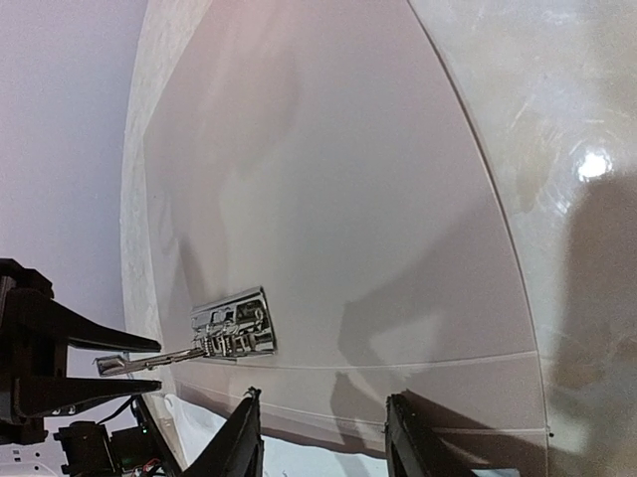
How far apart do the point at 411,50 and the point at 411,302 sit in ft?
0.241

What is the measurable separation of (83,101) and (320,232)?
56.4 cm

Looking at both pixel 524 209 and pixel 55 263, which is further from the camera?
pixel 55 263

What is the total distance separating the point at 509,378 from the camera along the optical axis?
0.229 feet

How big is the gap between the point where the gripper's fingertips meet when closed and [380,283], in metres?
0.043

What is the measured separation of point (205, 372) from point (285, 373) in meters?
0.100

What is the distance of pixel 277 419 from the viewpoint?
0.482 ft

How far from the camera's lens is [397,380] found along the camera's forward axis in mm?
95

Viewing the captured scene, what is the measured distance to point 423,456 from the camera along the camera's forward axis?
60 mm

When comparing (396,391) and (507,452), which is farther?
(396,391)

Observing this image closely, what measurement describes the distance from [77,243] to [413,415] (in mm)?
588

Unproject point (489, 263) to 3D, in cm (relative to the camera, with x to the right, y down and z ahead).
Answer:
(4.1, 0.6, 7.5)

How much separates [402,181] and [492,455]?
82mm

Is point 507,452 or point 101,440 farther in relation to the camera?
point 101,440

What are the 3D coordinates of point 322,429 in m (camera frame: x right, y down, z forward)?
(0.001, 0.077, 0.122)

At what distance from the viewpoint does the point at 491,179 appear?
0.074m

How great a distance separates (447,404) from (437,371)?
11 mm

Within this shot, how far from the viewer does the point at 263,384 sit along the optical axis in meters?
0.154

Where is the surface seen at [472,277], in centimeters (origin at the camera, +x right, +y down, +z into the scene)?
(3.8, 1.0, 7.8)

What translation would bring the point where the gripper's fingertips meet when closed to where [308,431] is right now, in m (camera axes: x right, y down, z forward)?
(-0.006, 0.031, 0.036)

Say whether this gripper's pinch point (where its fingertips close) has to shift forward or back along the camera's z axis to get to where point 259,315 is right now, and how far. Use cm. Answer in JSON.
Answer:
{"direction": "forward", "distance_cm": 5.7}

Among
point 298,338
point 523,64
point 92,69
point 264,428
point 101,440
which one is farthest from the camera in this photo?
point 92,69

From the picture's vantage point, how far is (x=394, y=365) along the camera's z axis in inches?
3.80

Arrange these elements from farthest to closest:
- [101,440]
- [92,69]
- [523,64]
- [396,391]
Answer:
1. [92,69]
2. [101,440]
3. [396,391]
4. [523,64]

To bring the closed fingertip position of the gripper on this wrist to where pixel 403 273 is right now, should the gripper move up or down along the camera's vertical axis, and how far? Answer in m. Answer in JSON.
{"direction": "up", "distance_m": 0.042}

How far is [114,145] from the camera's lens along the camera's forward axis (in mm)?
496

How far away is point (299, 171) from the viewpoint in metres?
0.127
